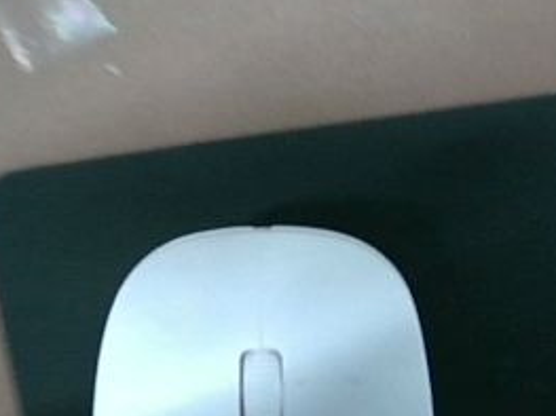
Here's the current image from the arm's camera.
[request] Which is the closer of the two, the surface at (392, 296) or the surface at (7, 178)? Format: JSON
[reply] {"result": "surface at (392, 296)"}
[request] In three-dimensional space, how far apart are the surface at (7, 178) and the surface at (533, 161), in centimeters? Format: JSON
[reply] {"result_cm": 12.1}
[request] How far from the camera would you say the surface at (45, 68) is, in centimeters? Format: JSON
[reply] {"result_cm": 18.6}
